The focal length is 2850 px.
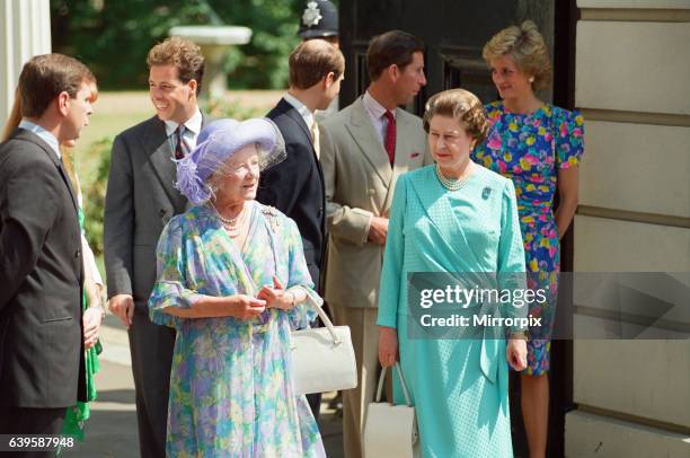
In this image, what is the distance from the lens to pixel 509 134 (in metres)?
13.1

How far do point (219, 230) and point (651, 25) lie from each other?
3.51 metres

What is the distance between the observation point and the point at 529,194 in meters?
13.0

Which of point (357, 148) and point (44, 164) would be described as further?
point (357, 148)

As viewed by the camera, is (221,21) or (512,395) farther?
(221,21)

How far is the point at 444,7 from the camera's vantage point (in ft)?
48.5

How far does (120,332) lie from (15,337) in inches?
427

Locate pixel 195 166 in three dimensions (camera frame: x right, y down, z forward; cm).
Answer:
(-54, -23, 1028)

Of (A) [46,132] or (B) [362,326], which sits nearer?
(A) [46,132]

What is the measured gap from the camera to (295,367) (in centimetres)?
1061

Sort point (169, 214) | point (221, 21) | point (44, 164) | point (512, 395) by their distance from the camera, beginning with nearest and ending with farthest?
point (44, 164), point (169, 214), point (512, 395), point (221, 21)

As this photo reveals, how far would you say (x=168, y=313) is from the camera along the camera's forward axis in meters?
10.2

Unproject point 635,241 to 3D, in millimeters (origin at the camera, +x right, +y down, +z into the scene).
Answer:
(1373, 61, 13500)

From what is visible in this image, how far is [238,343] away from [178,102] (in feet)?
7.07

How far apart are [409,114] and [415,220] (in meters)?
2.65

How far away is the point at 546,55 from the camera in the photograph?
43.3 feet

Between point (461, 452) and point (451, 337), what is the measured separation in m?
0.45

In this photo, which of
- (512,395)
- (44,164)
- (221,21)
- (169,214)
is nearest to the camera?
(44,164)

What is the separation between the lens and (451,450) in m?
11.1

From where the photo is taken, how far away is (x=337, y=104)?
58.0 ft

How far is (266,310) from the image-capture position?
10.3 metres

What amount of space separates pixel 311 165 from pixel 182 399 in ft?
8.01

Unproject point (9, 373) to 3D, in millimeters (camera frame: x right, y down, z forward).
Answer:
(-1164, 503, 9906)
